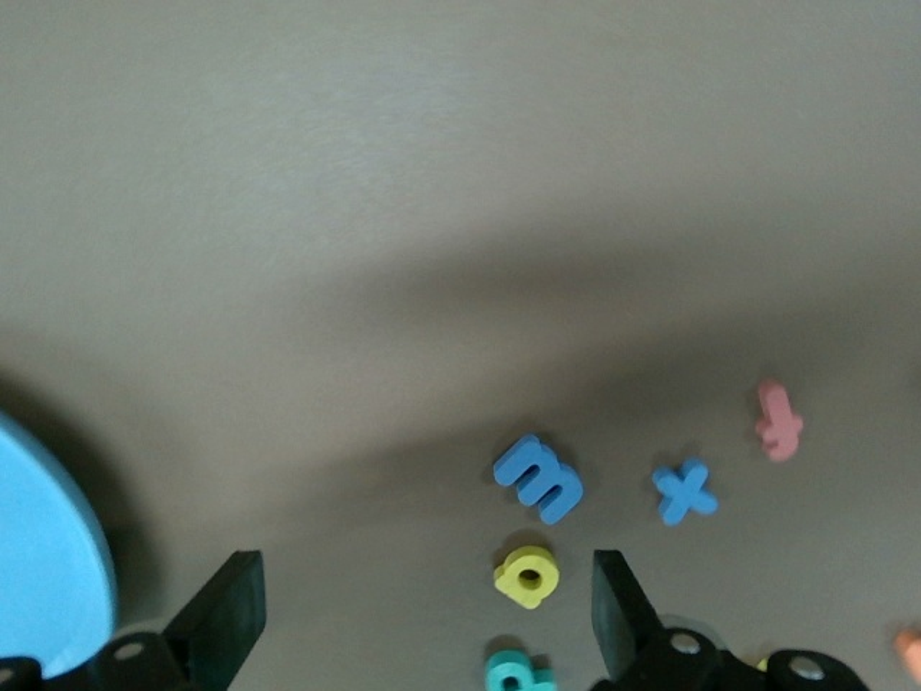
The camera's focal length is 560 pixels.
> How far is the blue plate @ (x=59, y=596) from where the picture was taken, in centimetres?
Approximately 23.4 centimeters.
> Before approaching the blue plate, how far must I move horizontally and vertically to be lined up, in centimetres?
I'd say 16.1 centimeters to the left and 4.7 centimeters down.
